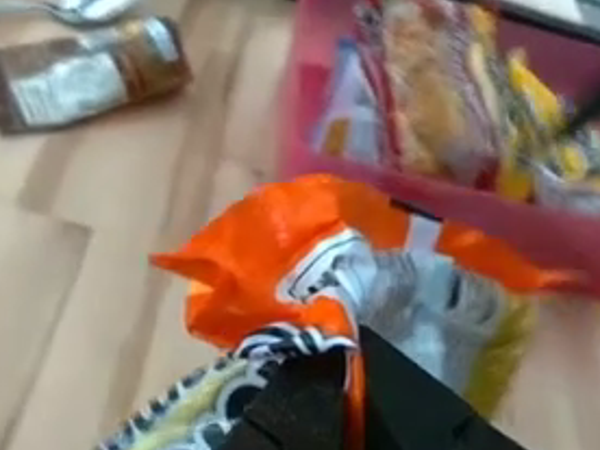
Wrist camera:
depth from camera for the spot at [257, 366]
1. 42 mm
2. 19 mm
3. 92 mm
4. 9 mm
3
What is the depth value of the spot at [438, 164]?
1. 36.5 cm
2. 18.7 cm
1
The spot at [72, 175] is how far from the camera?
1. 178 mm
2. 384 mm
2
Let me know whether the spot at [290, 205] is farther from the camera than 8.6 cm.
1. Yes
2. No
1
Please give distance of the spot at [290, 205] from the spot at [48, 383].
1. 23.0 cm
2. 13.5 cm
1
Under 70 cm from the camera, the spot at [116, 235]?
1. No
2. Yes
2
